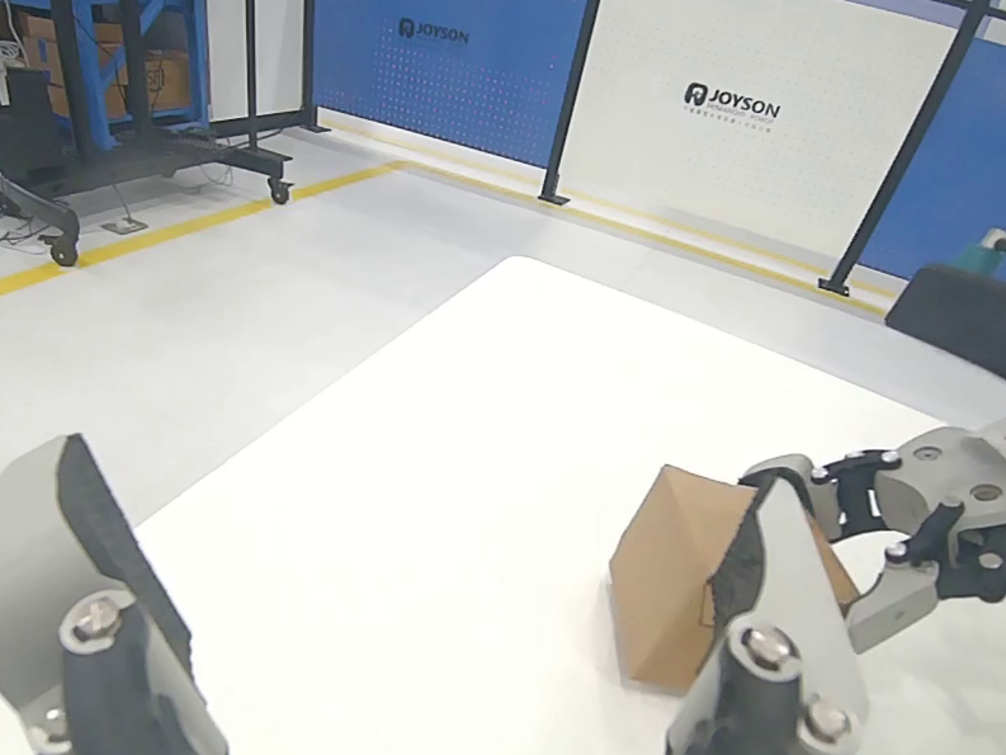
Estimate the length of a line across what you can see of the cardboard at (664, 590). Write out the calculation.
Actual size ≈ 10.9 cm
Endpoints: (639, 682), (696, 475)
Apparent size = sqrt((696 - 639)^2 + (682 - 475)^2) = 215 px
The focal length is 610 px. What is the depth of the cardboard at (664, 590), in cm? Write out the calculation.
Depth = focal length * actual size / apparent size = 610 * 10.9 / 215 = 30.9 cm
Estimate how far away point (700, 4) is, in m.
2.45
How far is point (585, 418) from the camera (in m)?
0.51
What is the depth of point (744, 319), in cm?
234.4
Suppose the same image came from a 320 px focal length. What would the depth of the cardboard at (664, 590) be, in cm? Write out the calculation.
Depth = focal length * actual size / apparent size = 320 * 10.9 / 215 = 16.2 cm
